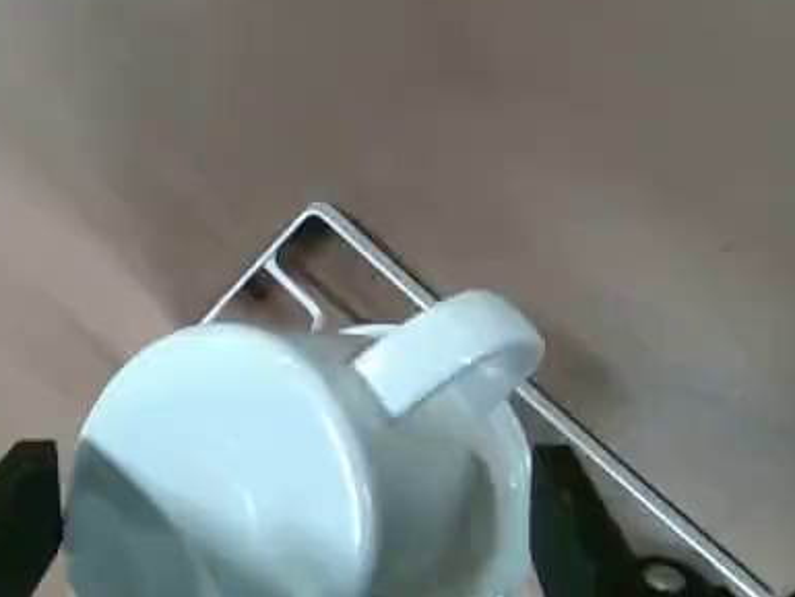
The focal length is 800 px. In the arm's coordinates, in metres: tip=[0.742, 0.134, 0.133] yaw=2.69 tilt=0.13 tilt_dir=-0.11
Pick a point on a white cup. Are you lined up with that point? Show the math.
White cup: at (300, 505)
Going straight down, the gripper lands at: (299, 457)
Gap right in the picture ≈ 0.006 m
Gap up in the picture ≈ 0.010 m (measured parallel to the ground, though from here the point appears below the landing spot)
Picture right, in the arm's axes = (cos(yaw), sin(yaw)) = (cos(2.69), sin(2.69)) = (-0.900, 0.436)
Picture up, in the arm's axes = (-sin(yaw), cos(yaw)) = (-0.436, -0.900)
Move = gap right · picture right + gap up · picture up = 0.006 · (-0.900, 0.436) + 0.010 · (-0.436, -0.900) = (-0.010, -0.006) m
New position = tip + move = (0.742, 0.134) + (-0.010, -0.006) = (0.732, 0.128) m
Length of the move = √((-0.010)² + (-0.006)²) = 0.012 m
Lined up (within 0.02 m)? 0.012 < 0.02, so yes
